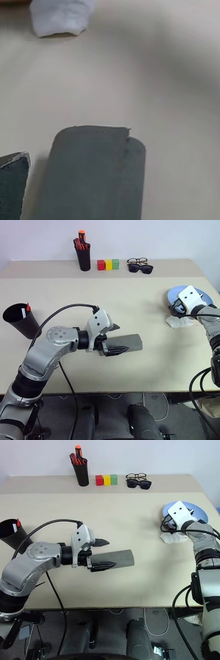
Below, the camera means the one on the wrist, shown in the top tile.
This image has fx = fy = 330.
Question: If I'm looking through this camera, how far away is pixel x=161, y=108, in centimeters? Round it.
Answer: 28 cm.

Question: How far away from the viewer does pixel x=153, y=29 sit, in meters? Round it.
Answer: 0.36 m.

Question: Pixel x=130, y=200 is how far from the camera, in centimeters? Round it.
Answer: 18 cm.

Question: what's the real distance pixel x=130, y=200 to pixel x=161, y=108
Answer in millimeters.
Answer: 112 mm.

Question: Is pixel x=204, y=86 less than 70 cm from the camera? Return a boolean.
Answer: True

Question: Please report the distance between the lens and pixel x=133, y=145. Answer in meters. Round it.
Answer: 0.21 m.

